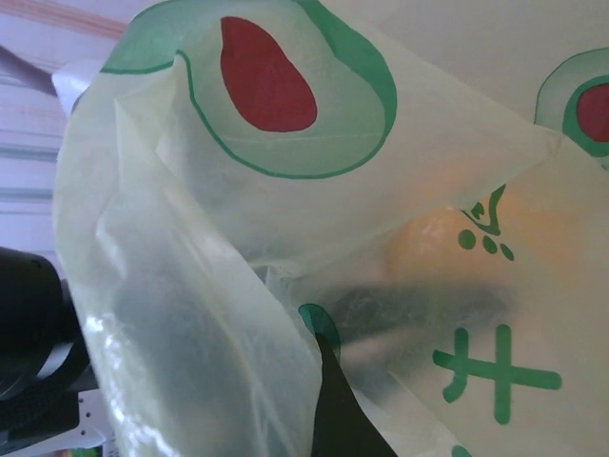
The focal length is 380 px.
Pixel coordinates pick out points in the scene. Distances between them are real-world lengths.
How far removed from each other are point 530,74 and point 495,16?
4.4 centimetres

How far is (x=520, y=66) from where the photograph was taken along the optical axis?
0.200 metres

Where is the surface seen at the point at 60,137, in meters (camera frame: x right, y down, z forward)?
(-0.415, -0.152, 0.637)

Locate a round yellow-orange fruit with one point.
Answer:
(428, 250)

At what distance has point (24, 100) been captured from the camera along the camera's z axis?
0.596 m

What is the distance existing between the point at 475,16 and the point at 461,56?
0.022 m

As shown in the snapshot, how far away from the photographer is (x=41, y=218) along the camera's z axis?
2.165 feet

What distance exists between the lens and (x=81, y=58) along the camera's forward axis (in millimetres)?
616

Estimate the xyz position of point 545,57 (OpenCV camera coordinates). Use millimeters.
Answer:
(124, -86, 189)

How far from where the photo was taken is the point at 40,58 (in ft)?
1.937

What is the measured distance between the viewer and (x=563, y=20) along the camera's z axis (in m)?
0.184

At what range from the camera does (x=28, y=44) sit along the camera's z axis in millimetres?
578

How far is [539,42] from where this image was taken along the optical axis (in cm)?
19.3
